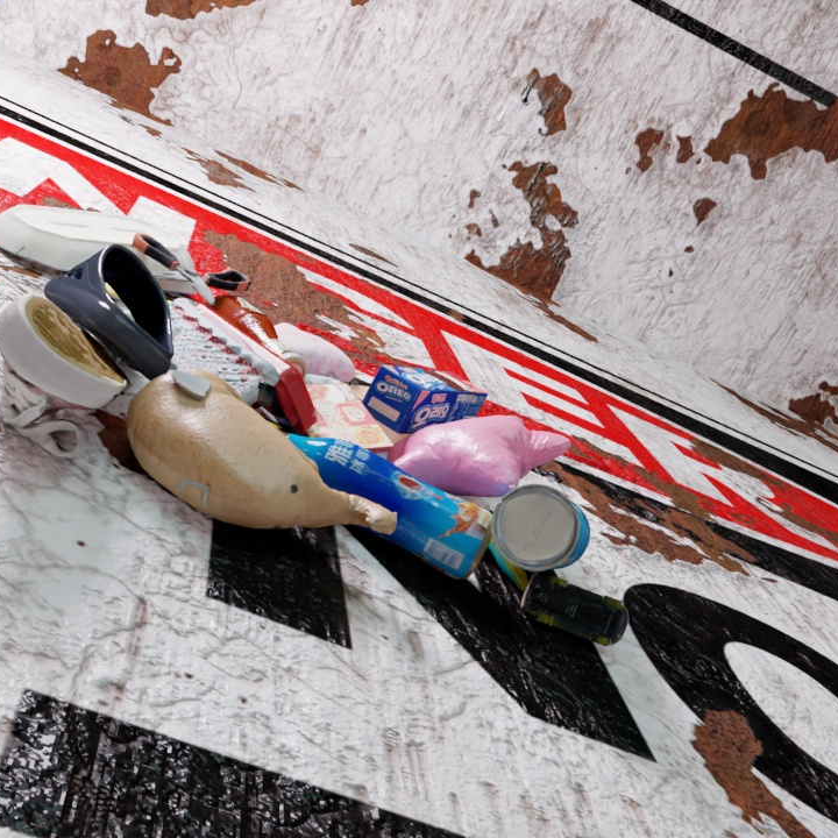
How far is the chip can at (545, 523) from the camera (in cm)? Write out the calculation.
Edges: (491, 528), (589, 528)
True span across the line of sight ≈ 8.6 cm
Span in pixels = 589 − 491 = 98 px
Focal length ≈ 1070 px
Distance = focal length × true span ÷ span in pixels = 1070 × 8.6 ÷ 98 = 93.9 cm
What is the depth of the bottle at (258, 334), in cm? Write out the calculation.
Edges: (214, 298), (305, 362)
True span across the line of sight ≈ 11.9 cm
Span in pixels = √((305 − 214)² + (362 − 298)²) = 111 px
Distance = focal length × true span ÷ span in pixels = 1070 × 11.9 ÷ 111 = 114.7 cm
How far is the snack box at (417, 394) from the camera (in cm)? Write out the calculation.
Edges: (363, 394), (479, 410)
True span across the line of sight ≈ 12.9 cm
Span in pixels = √((479 − 363)² + (410 − 394)²) = 117 px
Distance = focal length × true span ÷ span in pixels = 1070 × 12.9 ÷ 117 = 118.0 cm
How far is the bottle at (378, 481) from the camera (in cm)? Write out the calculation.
Edges: (288, 440), (487, 539)
True span across the line of sight ≈ 19.1 cm
Span in pixels = √((487 − 288)² + (539 − 440)²) = 222 px
Distance = focal length × true span ÷ span in pixels = 1070 × 19.1 ÷ 222 = 92.1 cm
